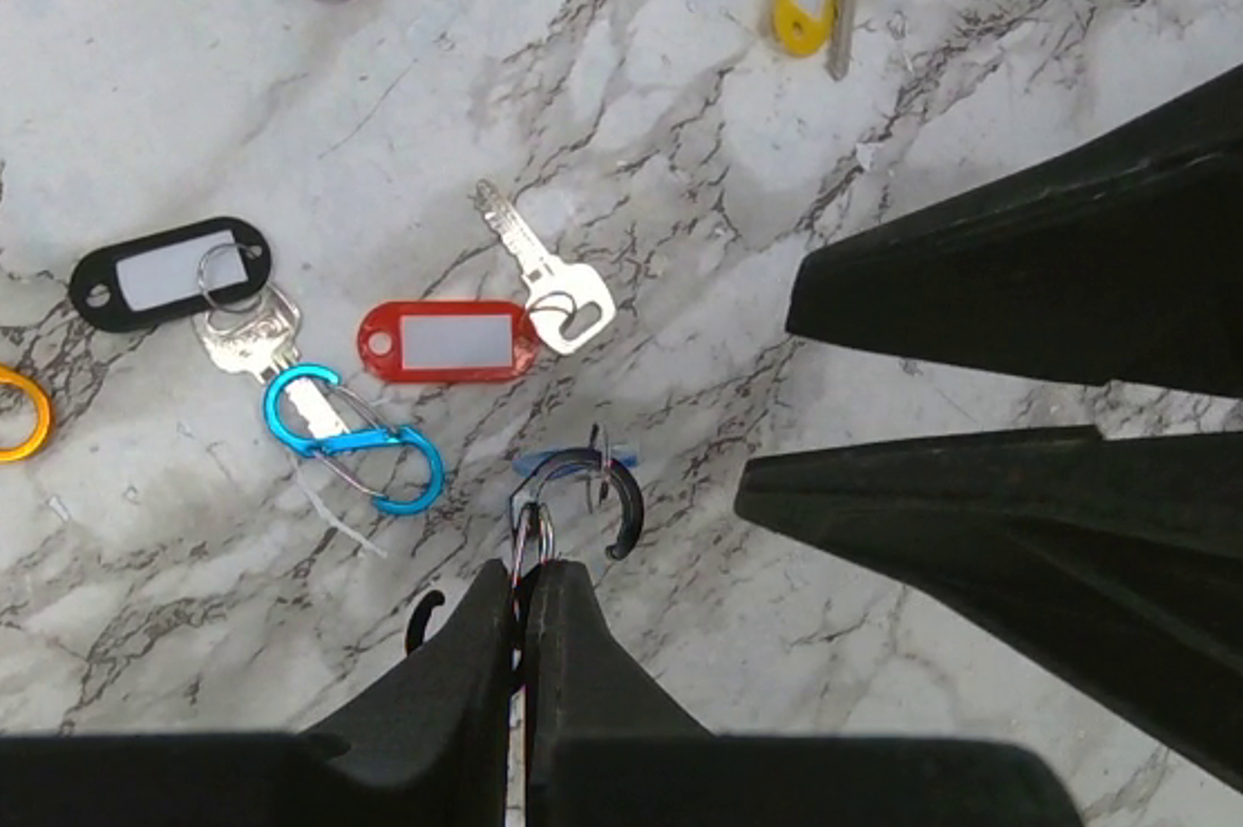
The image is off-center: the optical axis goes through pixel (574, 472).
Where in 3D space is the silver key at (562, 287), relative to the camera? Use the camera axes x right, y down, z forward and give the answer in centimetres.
(-0.3, -5.2, 24.7)
